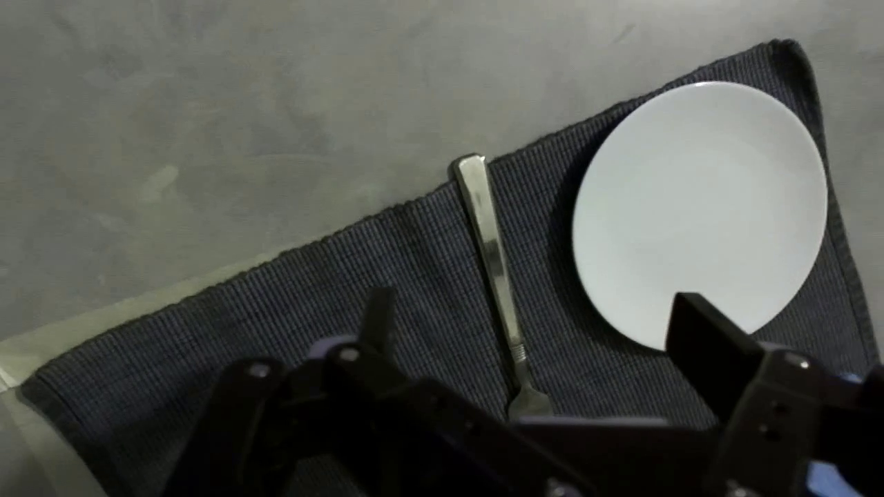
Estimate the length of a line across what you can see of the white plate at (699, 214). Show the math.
Physical size: about 14.2 cm
Edges: (571, 237), (827, 188)
Size in pixels = sqrt((827 - 571)^2 + (237 - 188)^2) = 261 px
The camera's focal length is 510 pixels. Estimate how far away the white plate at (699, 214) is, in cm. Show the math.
Distance = focal length * physical size / size in pixels = 510 * 14.2 / 261 = 27.7 cm
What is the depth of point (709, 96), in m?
0.248
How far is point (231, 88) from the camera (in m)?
0.230
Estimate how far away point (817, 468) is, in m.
0.274
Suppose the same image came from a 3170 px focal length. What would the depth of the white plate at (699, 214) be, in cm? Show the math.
Distance = focal length * physical size / size in pixels = 3170 * 14.2 / 261 = 172.5 cm
